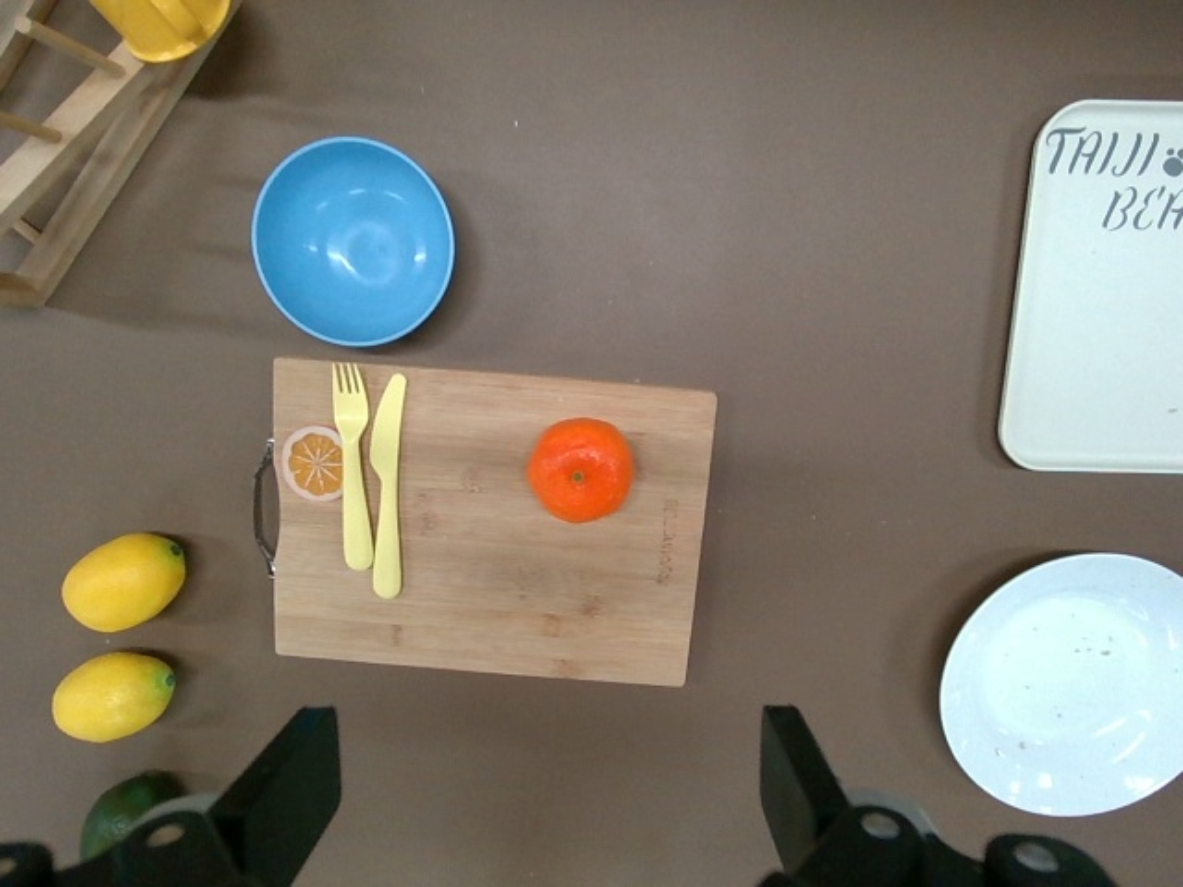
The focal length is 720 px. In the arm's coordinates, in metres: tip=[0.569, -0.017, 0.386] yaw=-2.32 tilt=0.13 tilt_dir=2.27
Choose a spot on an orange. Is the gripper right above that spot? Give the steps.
Orange: pixel (581, 462)
Spot straight below the gripper: (589, 439)
Error right in the image ≈ -0.005 m
Error up in the image ≈ -0.015 m
Image right, in the arm's axes = (cos(yaw), sin(yaw)) = (cos(-2.32), sin(-2.32)) = (-0.681, -0.732)
Image up, in the arm's axes = (-sin(yaw), cos(yaw)) = (0.732, -0.681)
Move = error right · image right + error up · image up = -0.005 · (-0.681, -0.732) + (-0.015) · (0.732, -0.681) = (-0.008, 0.014) m
Goal = tip + move = (0.569, -0.017) + (-0.008, 0.014) = (0.561, -0.003) m
Length of the move = √((-0.008)² + 0.014²) = 0.016 m
Lined up (within 0.02 m)? 0.016 < 0.02, so yes
